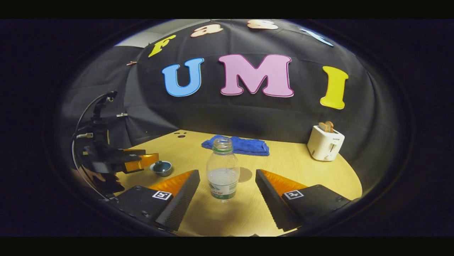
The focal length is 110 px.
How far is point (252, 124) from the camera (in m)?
0.63
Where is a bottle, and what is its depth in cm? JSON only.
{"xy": [222, 167], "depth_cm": 18.9}
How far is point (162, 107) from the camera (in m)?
0.68
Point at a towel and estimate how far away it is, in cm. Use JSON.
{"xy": [246, 147], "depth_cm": 56.3}
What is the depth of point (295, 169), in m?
0.36
